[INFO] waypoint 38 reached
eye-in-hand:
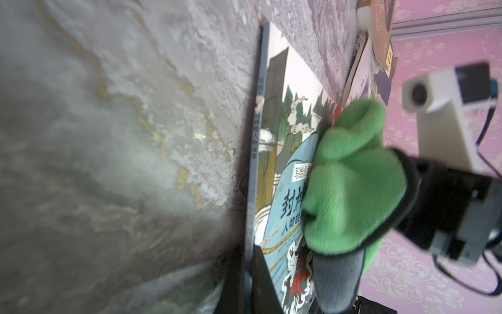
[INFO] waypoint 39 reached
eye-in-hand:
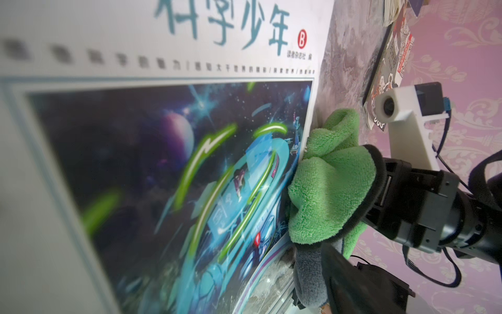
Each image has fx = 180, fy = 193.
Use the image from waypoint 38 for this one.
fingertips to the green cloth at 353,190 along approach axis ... 0.052 meters
